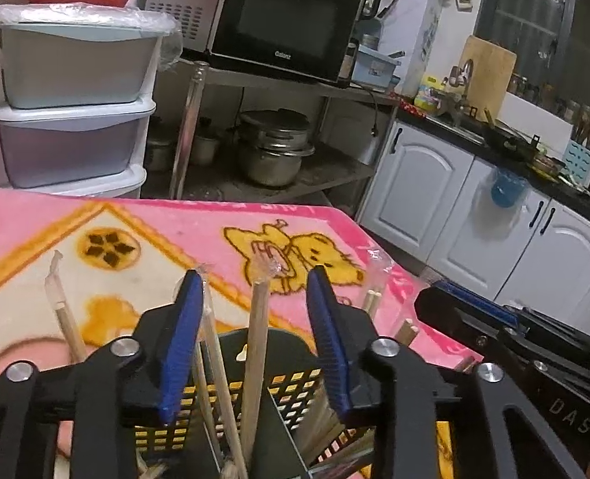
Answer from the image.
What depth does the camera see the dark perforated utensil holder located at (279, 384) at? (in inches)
Relative to the camera, the dark perforated utensil holder located at (279, 384) sits at a depth of 9.1 inches.

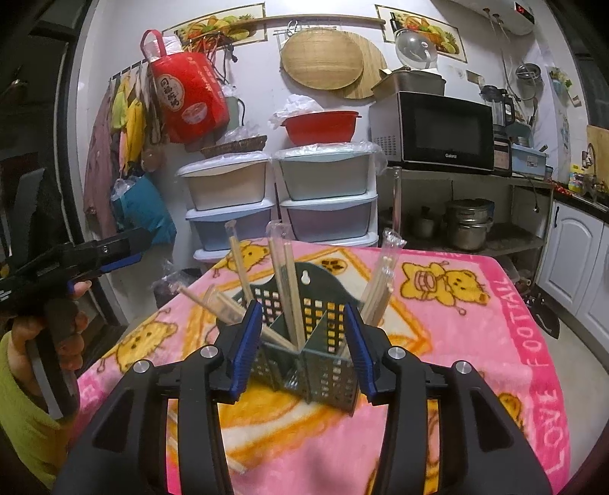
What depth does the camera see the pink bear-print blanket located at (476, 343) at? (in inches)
Relative to the camera, the pink bear-print blanket located at (476, 343) sits at a depth of 11.0 inches.

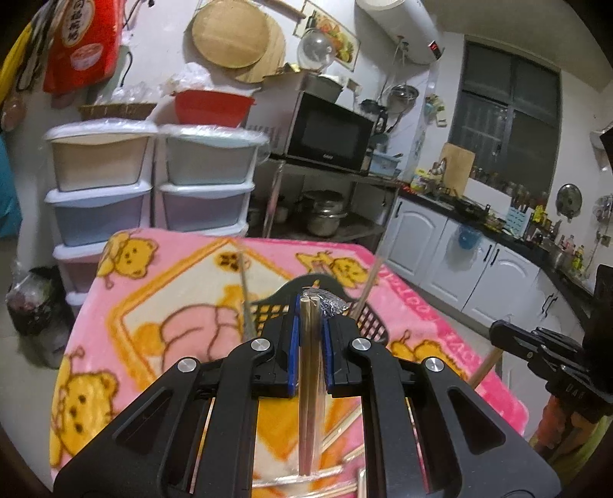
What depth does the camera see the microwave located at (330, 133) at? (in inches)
Relative to the camera, the microwave located at (330, 133) sits at a depth of 34.0 inches.

